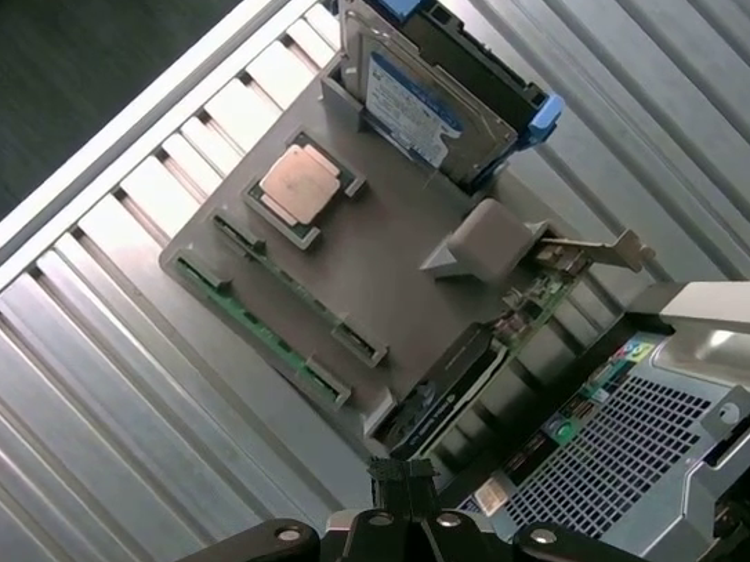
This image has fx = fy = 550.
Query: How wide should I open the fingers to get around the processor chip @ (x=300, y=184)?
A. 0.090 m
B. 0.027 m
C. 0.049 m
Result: C. 0.049 m
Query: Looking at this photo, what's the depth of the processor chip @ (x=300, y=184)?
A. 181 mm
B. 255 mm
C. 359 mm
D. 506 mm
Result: C. 359 mm
